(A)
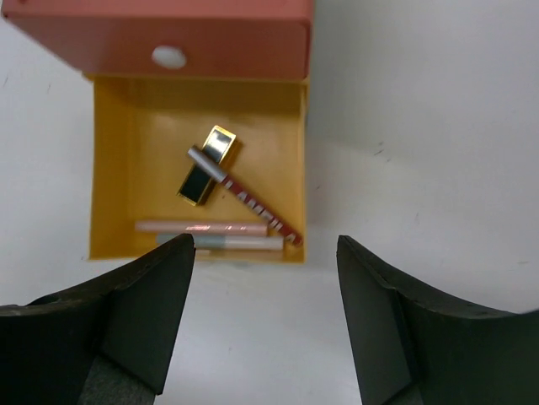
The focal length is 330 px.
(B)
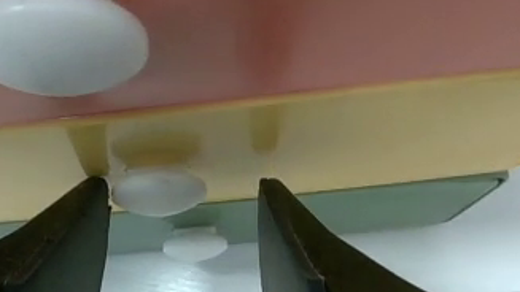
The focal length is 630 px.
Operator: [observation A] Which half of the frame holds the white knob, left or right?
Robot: Left
